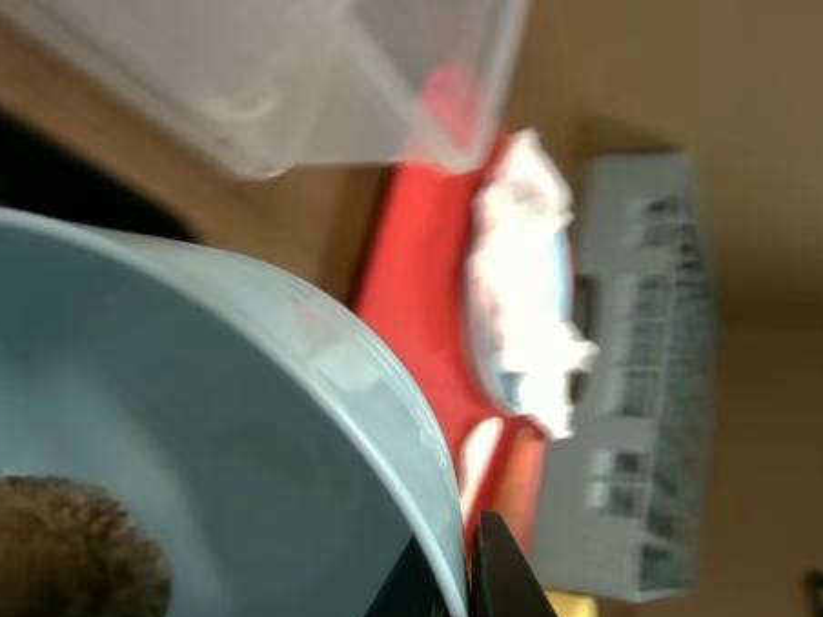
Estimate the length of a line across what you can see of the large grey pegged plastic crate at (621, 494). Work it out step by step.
Physical size: about 45.7 cm
Edges: (610, 595), (656, 155)
Apparent size = sqrt((656 - 610)^2 + (595 - 155)^2) = 442 px
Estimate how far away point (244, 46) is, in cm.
24.1
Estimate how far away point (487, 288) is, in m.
0.384
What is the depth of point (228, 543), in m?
0.123
